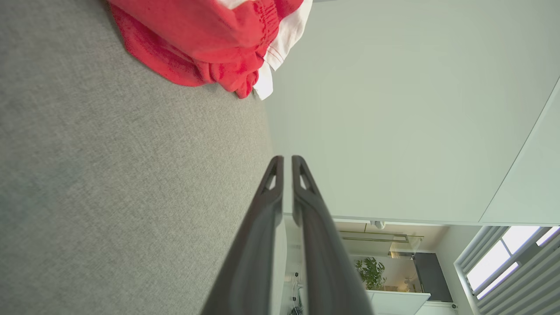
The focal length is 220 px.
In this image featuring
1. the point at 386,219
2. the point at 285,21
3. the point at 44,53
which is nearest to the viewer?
the point at 44,53

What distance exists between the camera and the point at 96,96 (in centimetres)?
11.1

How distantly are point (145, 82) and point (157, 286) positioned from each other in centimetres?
15.3

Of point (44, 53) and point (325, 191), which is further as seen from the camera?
point (325, 191)

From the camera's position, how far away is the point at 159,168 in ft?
0.50

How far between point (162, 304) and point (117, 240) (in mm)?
78

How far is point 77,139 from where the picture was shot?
0.344 ft

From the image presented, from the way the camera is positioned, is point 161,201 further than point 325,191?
No

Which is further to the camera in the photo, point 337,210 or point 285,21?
point 337,210

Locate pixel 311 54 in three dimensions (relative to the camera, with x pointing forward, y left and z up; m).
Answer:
(0.670, -0.101, 0.302)

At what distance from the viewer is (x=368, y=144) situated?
81.2 cm

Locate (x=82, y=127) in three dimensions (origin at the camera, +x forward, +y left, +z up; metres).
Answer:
(0.107, 0.102, 0.012)

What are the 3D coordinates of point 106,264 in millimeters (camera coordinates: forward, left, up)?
(124, 105, -70)

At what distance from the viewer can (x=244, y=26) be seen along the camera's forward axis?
0.14 meters

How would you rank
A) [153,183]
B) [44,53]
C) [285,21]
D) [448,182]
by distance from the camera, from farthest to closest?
[448,182] → [285,21] → [153,183] → [44,53]

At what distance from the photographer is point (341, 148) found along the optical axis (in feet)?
2.78

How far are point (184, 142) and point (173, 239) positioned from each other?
80mm

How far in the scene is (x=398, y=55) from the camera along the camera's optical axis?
62.5 cm

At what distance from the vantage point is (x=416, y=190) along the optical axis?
0.88 metres

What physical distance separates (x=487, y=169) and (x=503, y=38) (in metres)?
0.46

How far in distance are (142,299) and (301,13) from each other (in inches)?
11.33

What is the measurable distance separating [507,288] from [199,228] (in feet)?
12.43

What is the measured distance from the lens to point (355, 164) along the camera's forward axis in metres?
0.88
